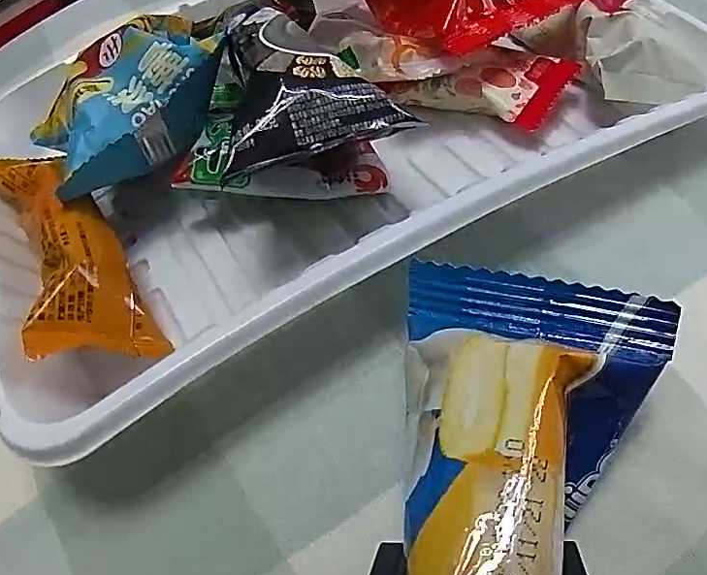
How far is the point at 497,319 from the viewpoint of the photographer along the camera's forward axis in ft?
0.444

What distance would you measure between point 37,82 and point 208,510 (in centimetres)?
22.8

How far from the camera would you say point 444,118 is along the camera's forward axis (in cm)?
22.6

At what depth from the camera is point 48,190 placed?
0.614 ft

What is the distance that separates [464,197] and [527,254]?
0.040 metres

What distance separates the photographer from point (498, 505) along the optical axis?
10.1cm

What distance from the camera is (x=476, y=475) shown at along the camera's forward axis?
0.350ft

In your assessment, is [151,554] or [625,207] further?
[625,207]

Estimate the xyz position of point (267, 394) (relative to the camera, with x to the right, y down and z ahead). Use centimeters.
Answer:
(-2.4, 2.8, 16.1)

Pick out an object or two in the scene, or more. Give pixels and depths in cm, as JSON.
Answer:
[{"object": "white tray", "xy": [240, 258], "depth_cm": 19.5}]

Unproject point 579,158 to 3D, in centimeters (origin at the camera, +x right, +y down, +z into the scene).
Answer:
(6.3, -3.9, 16.3)

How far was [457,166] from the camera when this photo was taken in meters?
0.209

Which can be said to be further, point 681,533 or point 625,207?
point 625,207

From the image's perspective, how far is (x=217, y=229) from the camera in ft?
0.673

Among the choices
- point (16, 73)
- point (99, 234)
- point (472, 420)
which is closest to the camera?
point (472, 420)

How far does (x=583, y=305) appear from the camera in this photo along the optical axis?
0.133 meters

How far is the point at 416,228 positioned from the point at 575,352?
0.050 m

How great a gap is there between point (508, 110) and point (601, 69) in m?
0.039
